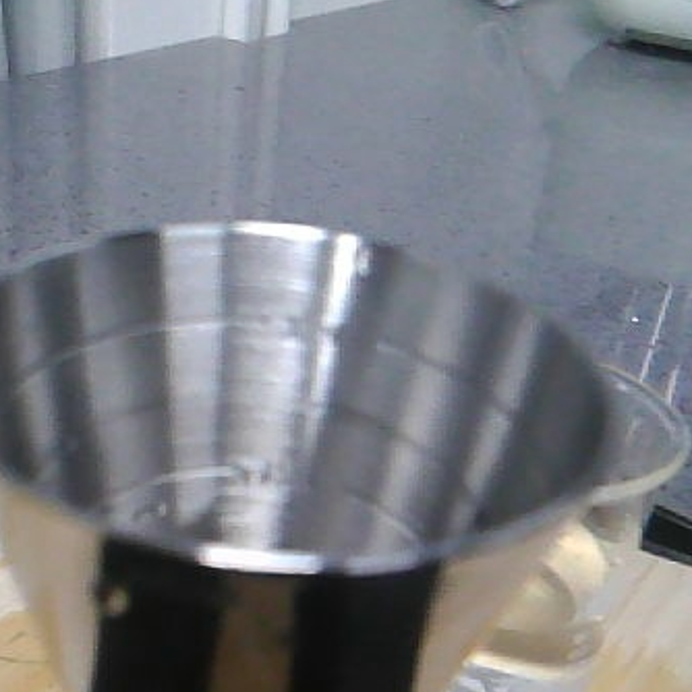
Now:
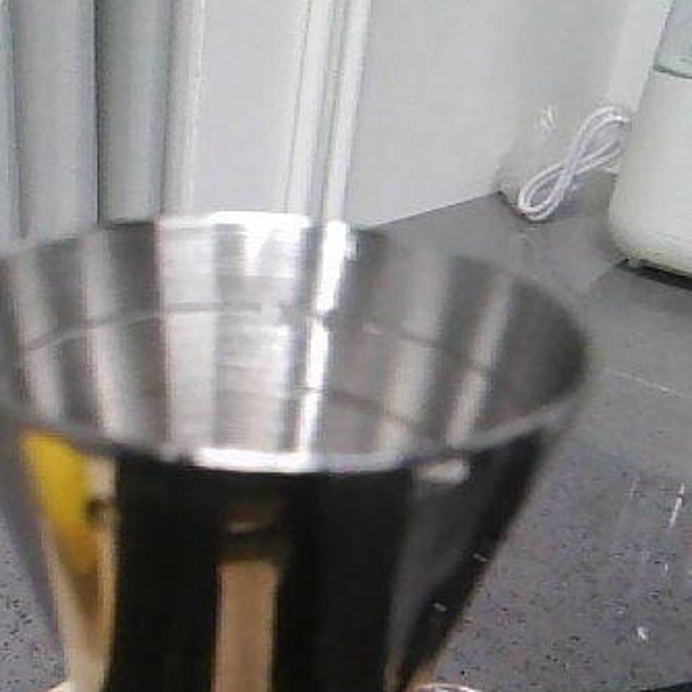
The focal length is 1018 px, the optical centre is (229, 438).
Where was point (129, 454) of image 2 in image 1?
moved
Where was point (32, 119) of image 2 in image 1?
out of view
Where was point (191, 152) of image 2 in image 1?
out of view
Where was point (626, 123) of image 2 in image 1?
out of view
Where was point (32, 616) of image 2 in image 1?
out of view
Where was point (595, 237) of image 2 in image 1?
[571, 22]
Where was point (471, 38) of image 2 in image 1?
out of view
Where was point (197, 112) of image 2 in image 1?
out of view
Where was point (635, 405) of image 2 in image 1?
[640, 162]
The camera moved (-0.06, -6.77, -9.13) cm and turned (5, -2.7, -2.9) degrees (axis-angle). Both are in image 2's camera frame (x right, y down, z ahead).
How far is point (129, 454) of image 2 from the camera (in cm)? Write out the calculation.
In image 1: it moved, so can't triangulate
Depth by eye ≈ 5.9 cm
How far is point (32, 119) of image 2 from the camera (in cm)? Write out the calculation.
In image 1: out of view, so can't triangulate
Depth by eye ≈ 65.1 cm
